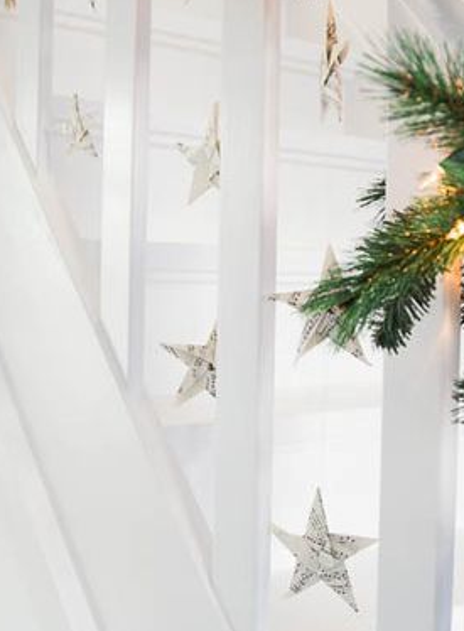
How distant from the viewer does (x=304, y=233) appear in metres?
1.39

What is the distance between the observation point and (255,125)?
74 centimetres

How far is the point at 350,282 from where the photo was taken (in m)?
0.48

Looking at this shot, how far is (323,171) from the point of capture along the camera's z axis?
52.9 inches

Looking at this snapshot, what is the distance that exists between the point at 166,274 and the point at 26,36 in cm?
31

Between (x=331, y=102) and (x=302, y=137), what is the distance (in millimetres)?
470

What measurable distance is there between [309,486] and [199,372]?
0.31 metres

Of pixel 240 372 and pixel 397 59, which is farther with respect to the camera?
pixel 240 372

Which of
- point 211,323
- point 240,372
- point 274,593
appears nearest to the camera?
point 240,372

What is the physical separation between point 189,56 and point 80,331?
0.57 m

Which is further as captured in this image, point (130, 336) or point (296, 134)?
point (296, 134)

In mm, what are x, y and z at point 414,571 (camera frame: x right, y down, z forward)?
(123, 173, 618)

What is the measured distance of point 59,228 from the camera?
99cm

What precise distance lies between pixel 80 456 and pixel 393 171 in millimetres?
489

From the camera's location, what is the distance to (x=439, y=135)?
0.41 metres

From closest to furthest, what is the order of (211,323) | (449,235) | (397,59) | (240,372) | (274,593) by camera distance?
(397,59) < (449,235) < (240,372) < (274,593) < (211,323)

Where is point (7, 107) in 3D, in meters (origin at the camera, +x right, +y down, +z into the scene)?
(-0.27, -0.25, 1.06)

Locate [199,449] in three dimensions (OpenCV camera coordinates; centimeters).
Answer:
(-3, 14, 95)

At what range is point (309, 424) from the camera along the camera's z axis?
1068mm

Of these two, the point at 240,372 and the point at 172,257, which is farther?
the point at 172,257

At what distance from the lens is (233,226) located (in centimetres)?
76

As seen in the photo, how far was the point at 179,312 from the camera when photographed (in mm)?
1067

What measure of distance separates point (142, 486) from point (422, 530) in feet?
1.10
